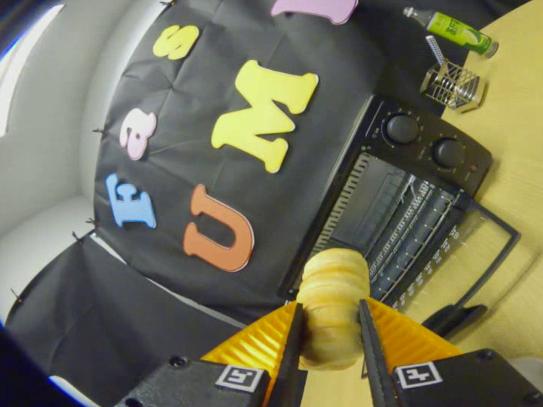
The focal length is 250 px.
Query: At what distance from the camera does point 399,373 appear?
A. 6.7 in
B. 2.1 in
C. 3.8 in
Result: B
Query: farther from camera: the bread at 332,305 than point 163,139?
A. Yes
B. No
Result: B
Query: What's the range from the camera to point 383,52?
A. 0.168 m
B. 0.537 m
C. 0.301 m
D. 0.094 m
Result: B
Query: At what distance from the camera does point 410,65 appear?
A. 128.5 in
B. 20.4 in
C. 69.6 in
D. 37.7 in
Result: B
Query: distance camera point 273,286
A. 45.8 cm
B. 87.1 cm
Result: B
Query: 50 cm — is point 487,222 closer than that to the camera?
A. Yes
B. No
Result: A
